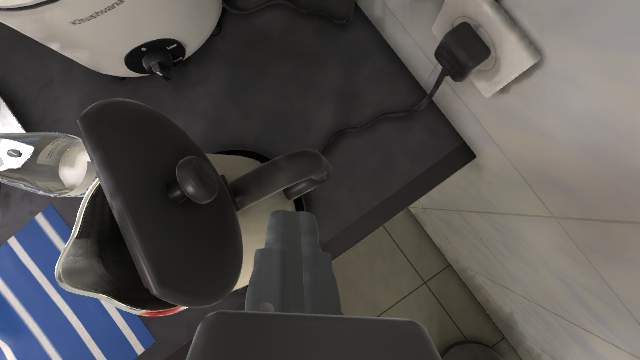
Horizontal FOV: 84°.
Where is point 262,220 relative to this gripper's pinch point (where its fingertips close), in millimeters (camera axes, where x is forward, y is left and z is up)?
(143, 37, -13)

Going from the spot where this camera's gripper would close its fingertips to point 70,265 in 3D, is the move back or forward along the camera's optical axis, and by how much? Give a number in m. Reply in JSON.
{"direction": "forward", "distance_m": 0.098}

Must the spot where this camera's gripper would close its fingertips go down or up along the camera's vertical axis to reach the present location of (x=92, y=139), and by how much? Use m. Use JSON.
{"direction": "up", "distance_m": 0.039}

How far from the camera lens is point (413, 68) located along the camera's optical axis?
17.65 inches

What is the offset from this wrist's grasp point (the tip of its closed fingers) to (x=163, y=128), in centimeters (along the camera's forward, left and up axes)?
(3.1, 7.4, 5.1)

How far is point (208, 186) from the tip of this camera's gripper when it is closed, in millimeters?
45

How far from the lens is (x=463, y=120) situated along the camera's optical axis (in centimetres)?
41.8

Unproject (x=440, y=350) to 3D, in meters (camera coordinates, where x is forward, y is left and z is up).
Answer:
(1.218, -0.414, -0.586)

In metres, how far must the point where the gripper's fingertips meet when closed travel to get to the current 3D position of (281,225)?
0.021

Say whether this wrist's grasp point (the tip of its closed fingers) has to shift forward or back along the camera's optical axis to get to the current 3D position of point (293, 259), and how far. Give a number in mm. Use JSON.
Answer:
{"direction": "back", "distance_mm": 44}

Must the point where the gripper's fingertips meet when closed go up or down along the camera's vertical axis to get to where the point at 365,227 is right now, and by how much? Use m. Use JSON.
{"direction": "down", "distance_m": 0.039}

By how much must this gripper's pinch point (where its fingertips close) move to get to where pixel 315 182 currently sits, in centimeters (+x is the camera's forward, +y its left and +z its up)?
(22.0, -0.8, 1.9)

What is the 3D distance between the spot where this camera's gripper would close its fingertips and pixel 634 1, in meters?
0.197

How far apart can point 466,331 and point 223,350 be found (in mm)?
1377

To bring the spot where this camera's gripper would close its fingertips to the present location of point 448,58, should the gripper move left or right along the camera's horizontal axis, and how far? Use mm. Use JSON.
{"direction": "right", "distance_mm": 117}

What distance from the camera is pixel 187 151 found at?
20.9 centimetres

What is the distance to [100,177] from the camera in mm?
155

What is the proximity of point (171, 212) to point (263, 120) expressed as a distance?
0.320m

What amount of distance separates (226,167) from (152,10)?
0.201 m

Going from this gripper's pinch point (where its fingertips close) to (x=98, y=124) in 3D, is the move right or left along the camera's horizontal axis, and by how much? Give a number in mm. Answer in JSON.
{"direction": "left", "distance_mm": 83}
